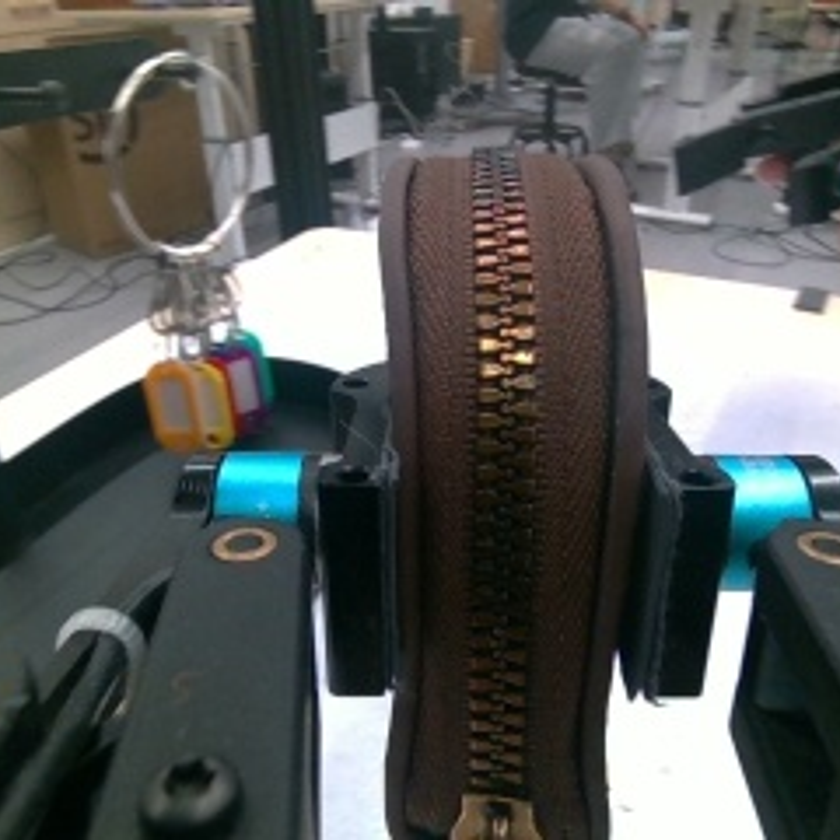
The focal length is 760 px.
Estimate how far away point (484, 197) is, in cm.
8.9
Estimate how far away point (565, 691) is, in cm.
8.8
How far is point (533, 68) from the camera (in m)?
3.001
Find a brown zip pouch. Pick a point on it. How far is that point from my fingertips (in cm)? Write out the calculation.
Where the fingertips would meet: pixel (492, 470), depth: about 11.4 cm
Brown zip pouch: pixel (512, 274), depth: about 8.3 cm
Ahead = object depth - fingertip depth = 8.3 - 11.4 = -3.1 cm
Right of the fingertips: about 0.0 cm
Down from the fingertips: about -2.3 cm
Straight-line distance = sqrt(ahead^2 + right^2 + down^2) = sqrt((-3.1)^2 + 0.0^2 + (-2.3)^2) = 3.9 cm
